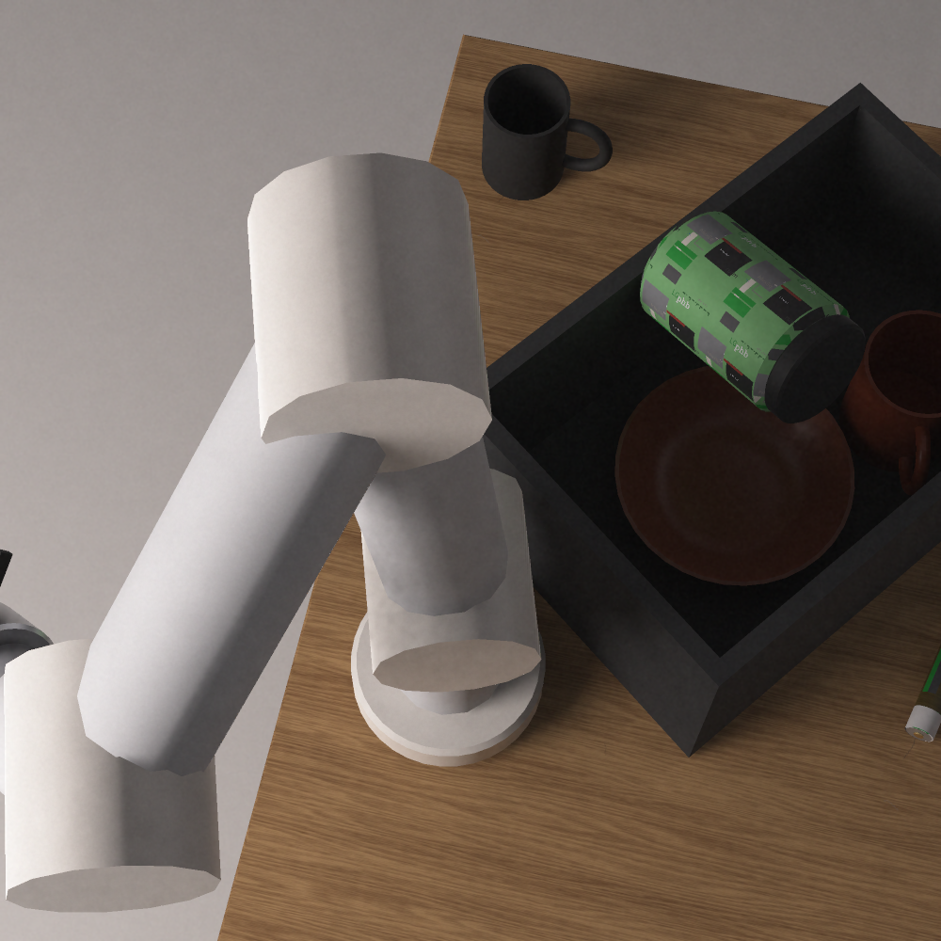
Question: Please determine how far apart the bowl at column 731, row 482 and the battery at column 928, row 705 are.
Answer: roughly 0.21 m

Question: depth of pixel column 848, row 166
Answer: roughly 1.51 m

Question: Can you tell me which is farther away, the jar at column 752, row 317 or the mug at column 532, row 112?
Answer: the mug

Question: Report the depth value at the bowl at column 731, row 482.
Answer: roughly 1.51 m

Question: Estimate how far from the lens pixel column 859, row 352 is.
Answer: roughly 1.36 m

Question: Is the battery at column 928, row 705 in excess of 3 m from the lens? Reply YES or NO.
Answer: NO

